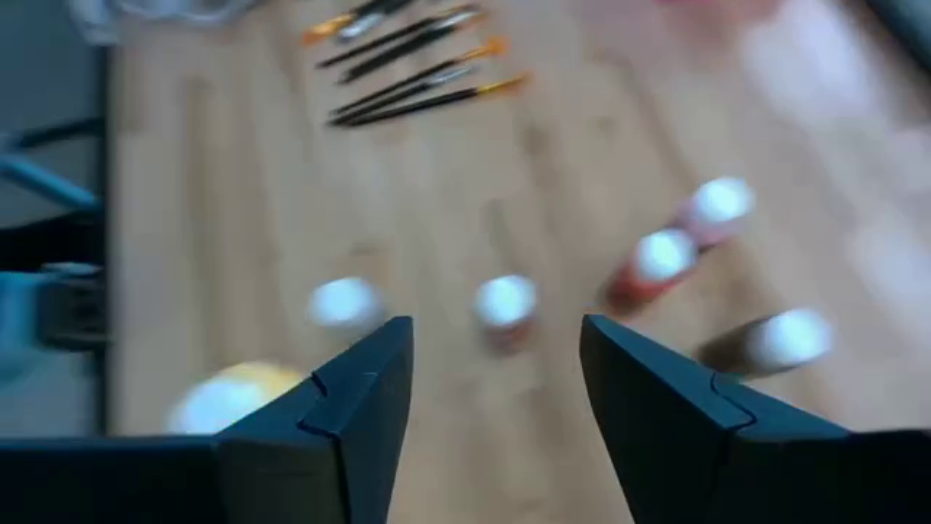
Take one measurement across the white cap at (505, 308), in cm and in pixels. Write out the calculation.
Real span ≈ 2.9 cm
Edge pixels: (505, 277), (505, 328)
Span in the image = 328 - 277 = 51 px
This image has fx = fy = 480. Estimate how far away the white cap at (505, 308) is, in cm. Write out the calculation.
Distance from the camera = focal length × real span / span in the image = 480 × 2.9 / 51 = 27.3 cm
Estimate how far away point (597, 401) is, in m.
0.10
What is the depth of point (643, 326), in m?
0.35
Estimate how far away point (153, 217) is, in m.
0.41
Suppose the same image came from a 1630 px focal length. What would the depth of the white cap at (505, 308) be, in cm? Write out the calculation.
Distance from the camera = focal length × real span / span in the image = 1630 × 2.9 / 51 = 92.7 cm
